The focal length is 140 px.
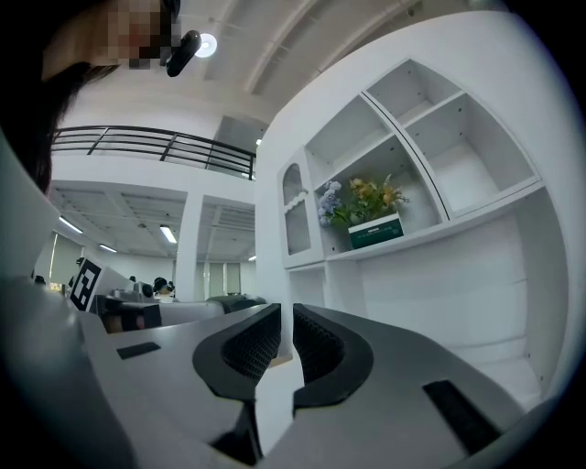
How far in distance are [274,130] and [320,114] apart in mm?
1215

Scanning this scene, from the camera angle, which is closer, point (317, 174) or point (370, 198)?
point (370, 198)

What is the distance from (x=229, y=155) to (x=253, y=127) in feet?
4.86

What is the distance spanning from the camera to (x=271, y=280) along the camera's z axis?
4.578 feet

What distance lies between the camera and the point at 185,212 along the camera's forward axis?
1.47 m

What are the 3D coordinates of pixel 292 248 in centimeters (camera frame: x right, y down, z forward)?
(0.4, 7.9, 70.2)

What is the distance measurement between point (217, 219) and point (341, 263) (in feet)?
8.60

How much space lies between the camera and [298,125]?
130.8 centimetres

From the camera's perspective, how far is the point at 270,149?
1.90m

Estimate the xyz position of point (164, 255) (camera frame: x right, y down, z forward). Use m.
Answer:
(-5.209, 0.891, 4.445)

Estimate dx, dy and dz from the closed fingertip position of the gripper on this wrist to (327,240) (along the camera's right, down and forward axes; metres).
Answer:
(0.153, -0.024, 0.453)

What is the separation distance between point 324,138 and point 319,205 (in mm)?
419

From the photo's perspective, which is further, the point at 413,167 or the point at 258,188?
the point at 258,188

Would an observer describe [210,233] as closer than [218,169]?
No

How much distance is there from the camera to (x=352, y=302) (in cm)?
53.4

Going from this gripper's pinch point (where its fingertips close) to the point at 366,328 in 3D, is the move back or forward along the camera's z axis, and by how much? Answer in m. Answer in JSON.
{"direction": "back", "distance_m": 0.044}

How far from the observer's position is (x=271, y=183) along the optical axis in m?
1.66

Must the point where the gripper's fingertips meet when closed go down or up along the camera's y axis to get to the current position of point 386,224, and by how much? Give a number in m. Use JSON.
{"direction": "up", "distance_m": 0.078}

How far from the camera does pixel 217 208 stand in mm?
2144

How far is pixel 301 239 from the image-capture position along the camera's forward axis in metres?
0.65

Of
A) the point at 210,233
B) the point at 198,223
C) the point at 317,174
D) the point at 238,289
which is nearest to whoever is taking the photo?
the point at 317,174

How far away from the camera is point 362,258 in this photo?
604 mm

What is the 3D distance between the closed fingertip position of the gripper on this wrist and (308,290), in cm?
71.0

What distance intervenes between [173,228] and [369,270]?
3983 mm

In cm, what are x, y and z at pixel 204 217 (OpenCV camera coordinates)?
(-170.9, -31.0, 244.7)

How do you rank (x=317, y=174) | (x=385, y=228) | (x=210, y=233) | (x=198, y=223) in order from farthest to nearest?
(x=210, y=233) > (x=198, y=223) > (x=317, y=174) > (x=385, y=228)

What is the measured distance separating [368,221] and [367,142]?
49.3 centimetres
